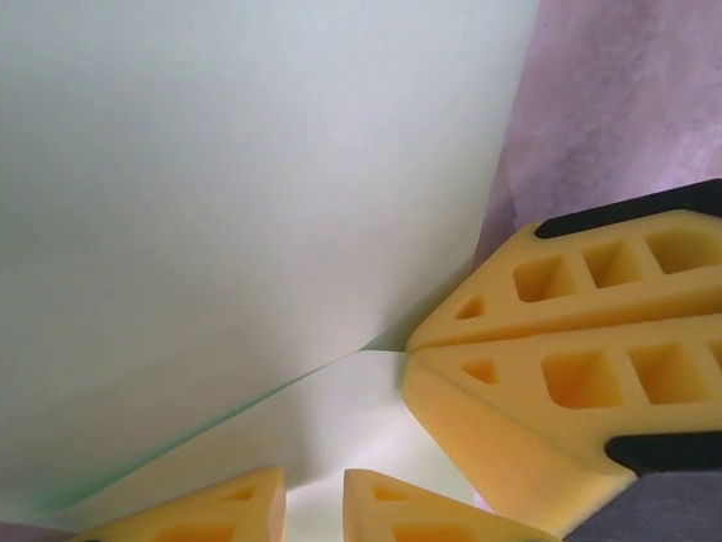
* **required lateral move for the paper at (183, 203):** left
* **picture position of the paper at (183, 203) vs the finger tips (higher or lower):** higher
